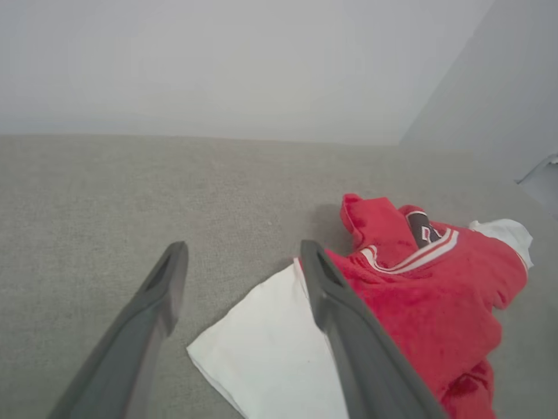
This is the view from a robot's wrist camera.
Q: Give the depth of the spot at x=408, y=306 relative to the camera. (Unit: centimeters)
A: In camera coordinates, the spot at x=408, y=306 has a depth of 23.9 centimeters.
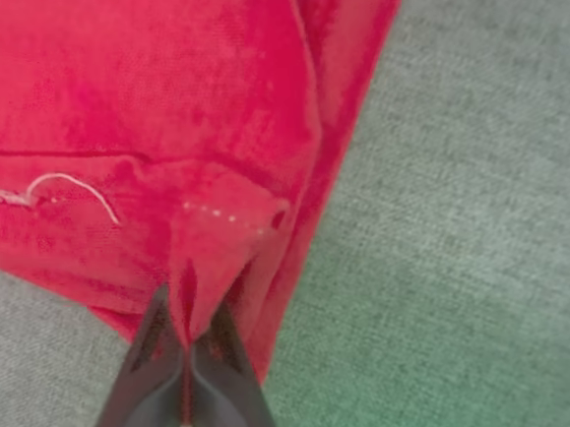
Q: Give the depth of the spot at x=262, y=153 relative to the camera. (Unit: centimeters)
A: In camera coordinates, the spot at x=262, y=153 has a depth of 9.9 centimeters.
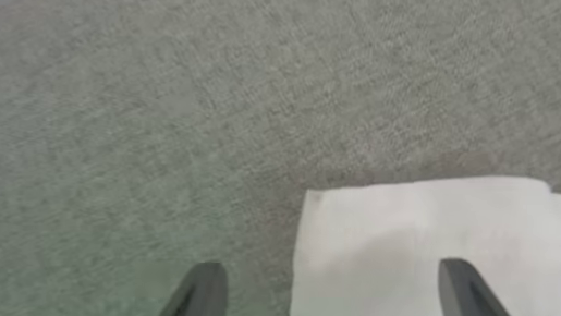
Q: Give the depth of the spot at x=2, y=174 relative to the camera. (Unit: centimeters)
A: In camera coordinates, the spot at x=2, y=174 has a depth of 15.2 centimeters.
